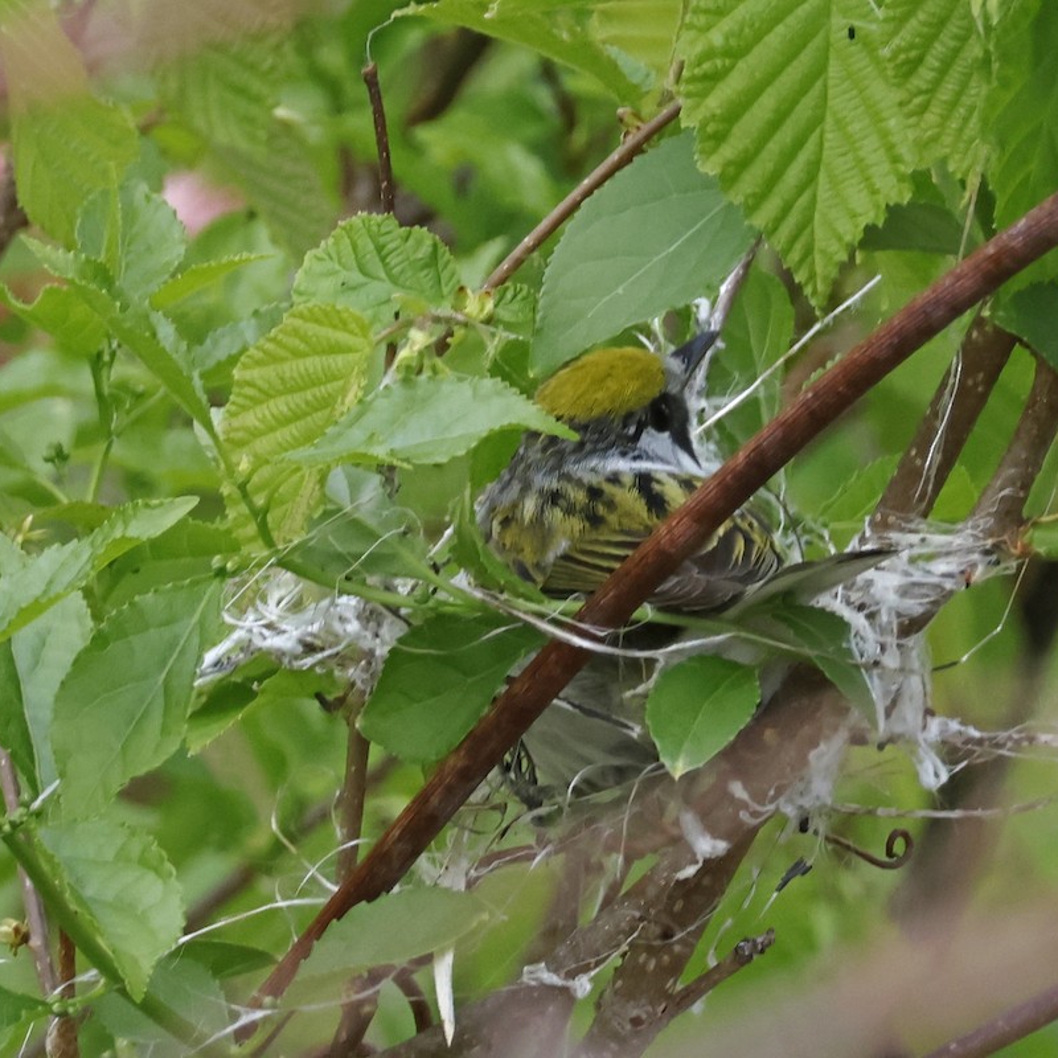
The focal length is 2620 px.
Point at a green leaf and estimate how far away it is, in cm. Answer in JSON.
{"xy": [427, 422], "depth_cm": 40.4}
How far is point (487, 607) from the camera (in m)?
0.465
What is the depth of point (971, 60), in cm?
42.6
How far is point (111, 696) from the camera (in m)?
0.436
